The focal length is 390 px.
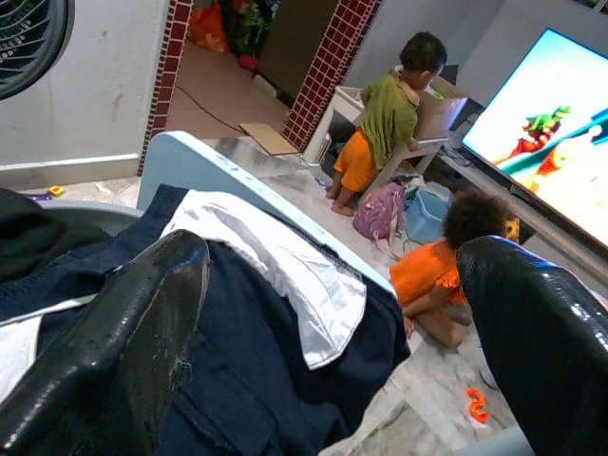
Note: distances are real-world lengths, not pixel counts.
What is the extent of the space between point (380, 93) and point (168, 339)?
1.512m

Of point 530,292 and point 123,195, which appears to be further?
point 123,195

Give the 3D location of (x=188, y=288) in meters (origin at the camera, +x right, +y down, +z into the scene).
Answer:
(-0.026, 0.014, 0.086)

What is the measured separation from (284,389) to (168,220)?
19.0cm

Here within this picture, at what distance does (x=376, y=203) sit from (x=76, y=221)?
1.249 m

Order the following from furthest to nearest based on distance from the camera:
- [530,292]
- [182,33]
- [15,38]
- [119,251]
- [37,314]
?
[182,33] > [15,38] > [119,251] > [37,314] > [530,292]

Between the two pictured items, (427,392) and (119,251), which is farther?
(427,392)

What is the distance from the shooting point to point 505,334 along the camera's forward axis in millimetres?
81

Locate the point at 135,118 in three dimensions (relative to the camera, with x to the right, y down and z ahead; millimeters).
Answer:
(-494, -312, 1112)

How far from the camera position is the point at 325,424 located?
35.0cm

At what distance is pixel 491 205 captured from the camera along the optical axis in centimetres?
109.2

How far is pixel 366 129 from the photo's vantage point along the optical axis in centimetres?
150.5

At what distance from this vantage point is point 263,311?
0.350 metres

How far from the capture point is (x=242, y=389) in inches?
10.83

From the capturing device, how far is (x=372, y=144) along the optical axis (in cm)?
149.0

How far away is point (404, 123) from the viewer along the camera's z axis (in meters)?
1.429

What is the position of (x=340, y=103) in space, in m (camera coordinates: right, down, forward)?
(0.155, -0.541, 1.694)

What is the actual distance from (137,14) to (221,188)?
761mm

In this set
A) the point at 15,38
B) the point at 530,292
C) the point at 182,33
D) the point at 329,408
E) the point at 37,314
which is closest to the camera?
the point at 530,292

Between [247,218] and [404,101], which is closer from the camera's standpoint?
[247,218]

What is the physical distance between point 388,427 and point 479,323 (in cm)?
104.1

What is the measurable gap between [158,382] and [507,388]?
0.234 feet

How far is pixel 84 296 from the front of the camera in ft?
0.860
